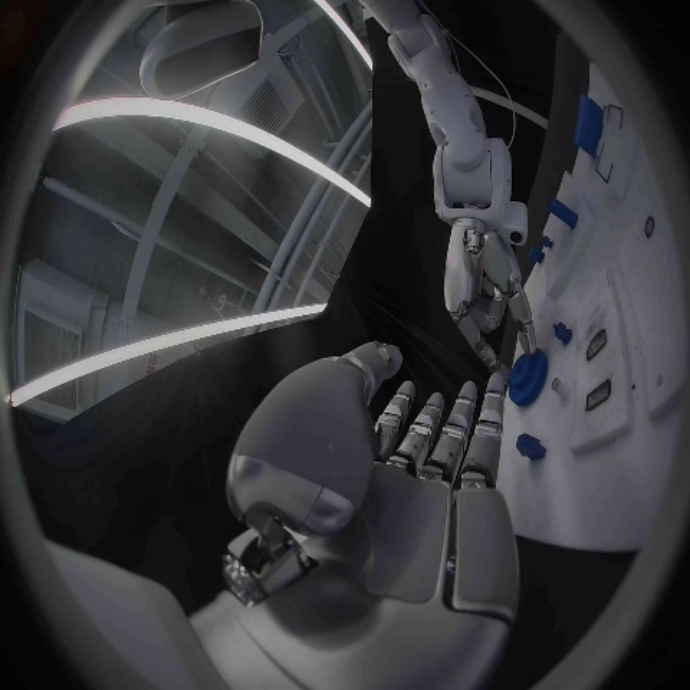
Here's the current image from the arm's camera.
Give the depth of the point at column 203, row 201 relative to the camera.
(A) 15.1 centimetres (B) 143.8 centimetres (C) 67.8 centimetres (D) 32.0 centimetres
(B) 143.8 centimetres
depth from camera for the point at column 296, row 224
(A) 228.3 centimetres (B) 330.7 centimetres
(A) 228.3 centimetres
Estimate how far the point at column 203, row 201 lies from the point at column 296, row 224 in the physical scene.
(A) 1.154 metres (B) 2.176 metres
(A) 1.154 metres
